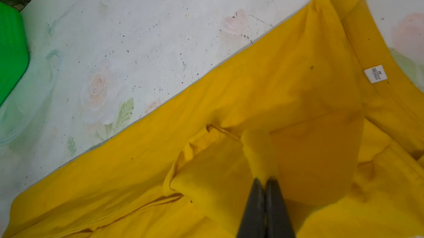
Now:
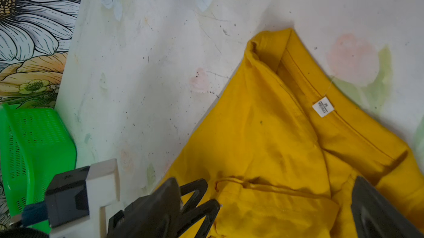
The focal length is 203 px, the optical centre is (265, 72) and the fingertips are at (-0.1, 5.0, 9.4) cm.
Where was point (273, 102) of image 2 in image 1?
[327, 53]
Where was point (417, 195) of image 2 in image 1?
out of view
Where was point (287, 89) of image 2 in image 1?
[347, 45]
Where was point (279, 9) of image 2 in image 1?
out of view
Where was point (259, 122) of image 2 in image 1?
[309, 67]
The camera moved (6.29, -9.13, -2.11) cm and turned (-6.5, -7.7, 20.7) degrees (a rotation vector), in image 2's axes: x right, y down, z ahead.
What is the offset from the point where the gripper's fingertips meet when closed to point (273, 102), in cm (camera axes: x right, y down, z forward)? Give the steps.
Same point in image 1: (327, 53)
Lens distortion: small
Without the rotation = (327, 53) rotated by (6.5, 7.7, -20.7) degrees = (344, 1)
Shift in y = 1 − 102 = -101 px
Pixels from centre = 1 − 72 = -71 px
Depth = (focal length × move down − pixels from centre × move ahead) / shift = (203 × (-9.13) − (-71) × (-2.11)) / (-101) = (-1853.39 − 149.81) / (-101) = -2003.2 / (-101) = 19.8 cm
Right of the camera = (x − centre x) × depth / focal length = (273 − 265) × 19.8 / 203 = 0.8 cm
Down from the camera = (y − centre y) × depth / focal length = (102 − 72) × 19.8 / 203 = 2.9 cm
Offset = (right, down, depth) − fingertips = (0.8, 2.9, 19.8) − (-0.1, 5.0, 9.4) = (0.9, -2.1, 10.4) cm
Is that point where the fingertips would close? no
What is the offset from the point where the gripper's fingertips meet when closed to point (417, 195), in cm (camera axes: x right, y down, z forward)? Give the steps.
Same point in image 1: out of view, so can't triangulate
Estimated depth ≈ 15.8 cm
Right of the camera ≈ 11.9 cm
Down from the camera ≈ 9.0 cm
Offset = (right, down, depth) − fingertips = (11.9, 9.0, 15.8) − (-0.1, 5.0, 9.4) = (12.0, 4.0, 6.4) cm
Is that point where the fingertips would close? no
